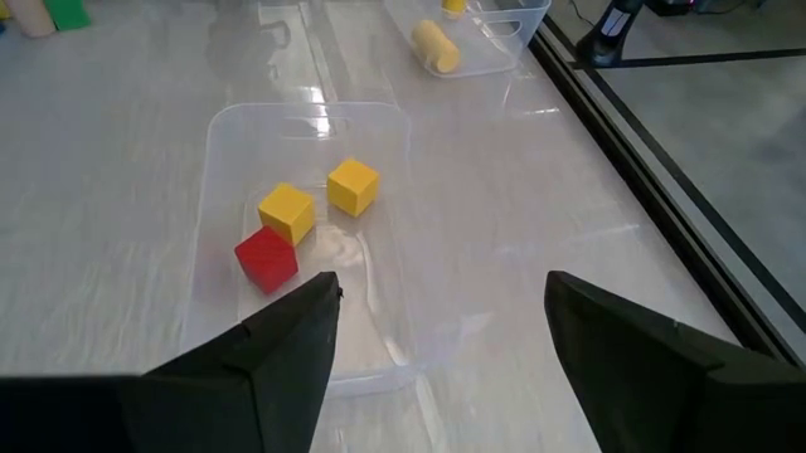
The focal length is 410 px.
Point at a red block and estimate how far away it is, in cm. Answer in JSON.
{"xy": [265, 252], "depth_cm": 27.5}
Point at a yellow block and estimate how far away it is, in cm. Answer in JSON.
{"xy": [286, 205], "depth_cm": 30.0}
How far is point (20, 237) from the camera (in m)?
0.296
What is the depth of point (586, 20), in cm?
263.7
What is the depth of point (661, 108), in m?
2.126
